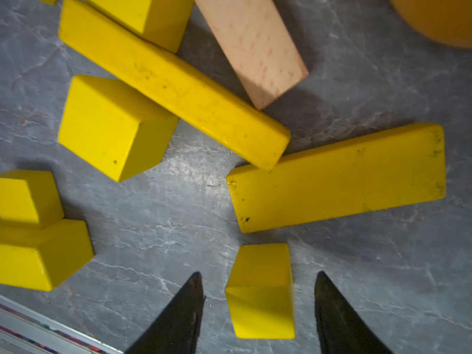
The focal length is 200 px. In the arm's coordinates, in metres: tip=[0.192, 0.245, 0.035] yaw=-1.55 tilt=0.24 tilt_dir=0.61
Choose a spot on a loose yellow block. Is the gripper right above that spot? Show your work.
Loose yellow block: at (260, 294)
Going straight down, the gripper lands at: (257, 285)
Offset right in the image ≈ 0.002 m
Offset up in the image ≈ 0.000 m
Image right, in the arm's axes = (cos(yaw), sin(yaw)) = (cos(-1.55), sin(-1.55)) = (0.021, -1.000)
Image up, in the arm's axes = (-sin(yaw), cos(yaw)) = (1.000, 0.021)
Move = offset right * image right + offset up * image up = 0.002 * (0.021, -1.000) + 0.000 * (1.000, 0.021) = (0.000, -0.002) m
New position = tip + move = (0.192, 0.245) + (0.000, -0.002) = (0.192, 0.243) m
Length of the move = sqrt(0.000^2 + (-0.002)^2) = 0.002 m
Lined up (within 0.02 m)? 0.002 < 0.02, so yes
